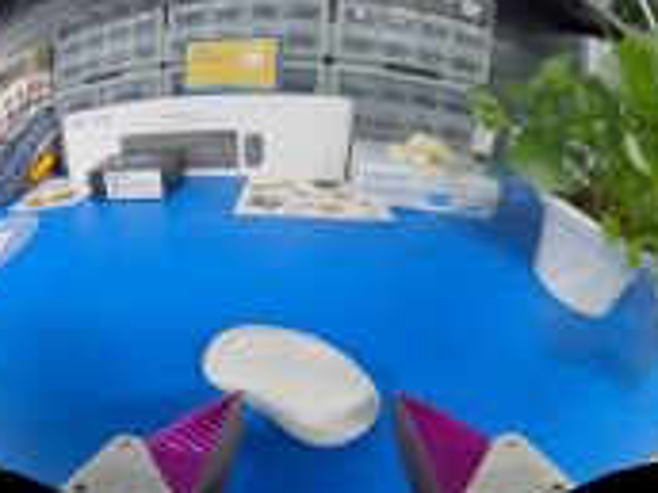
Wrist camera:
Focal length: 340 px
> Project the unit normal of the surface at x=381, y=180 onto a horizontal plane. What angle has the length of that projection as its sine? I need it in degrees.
90
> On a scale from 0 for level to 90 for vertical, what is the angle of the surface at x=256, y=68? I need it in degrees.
89
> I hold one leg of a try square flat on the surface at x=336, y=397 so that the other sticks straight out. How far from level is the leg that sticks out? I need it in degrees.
78
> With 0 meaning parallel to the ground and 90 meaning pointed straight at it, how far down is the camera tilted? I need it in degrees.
31
